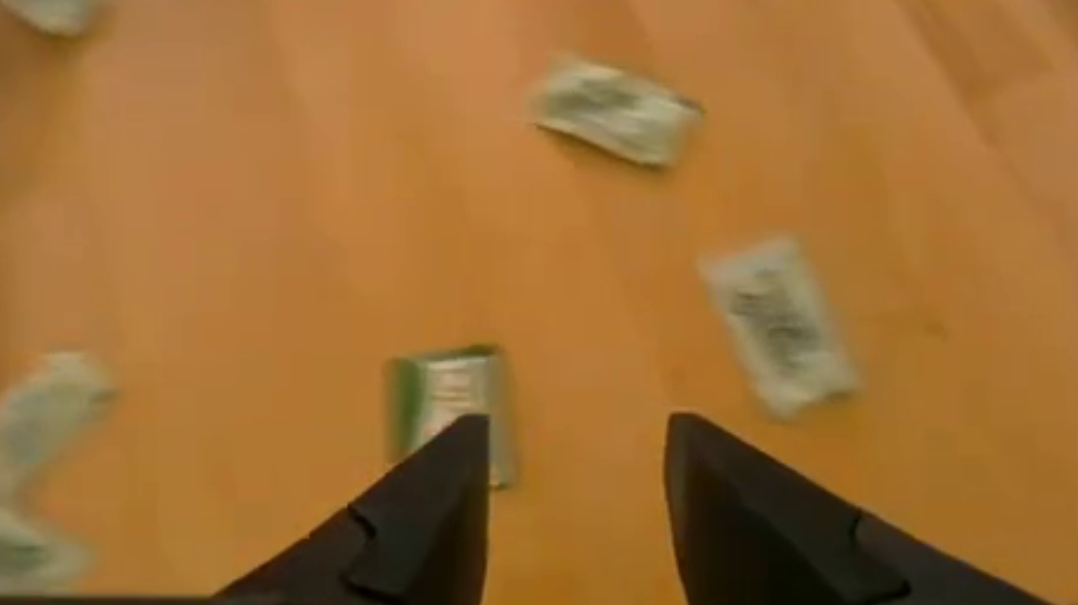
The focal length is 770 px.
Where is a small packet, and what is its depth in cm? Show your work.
Position in the image: (764, 287)
Edges: (747, 252), (815, 403)
Size in the image = √((815 - 747)² + (403 - 252)²) = 166 px
Actual size ≈ 5.7 cm
Distance from the camera = focal length · actual size / size in the image = 770 · 5.7 / 166 = 26.4 cm
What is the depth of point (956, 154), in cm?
27.1
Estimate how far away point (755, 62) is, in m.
0.29
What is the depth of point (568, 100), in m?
0.30
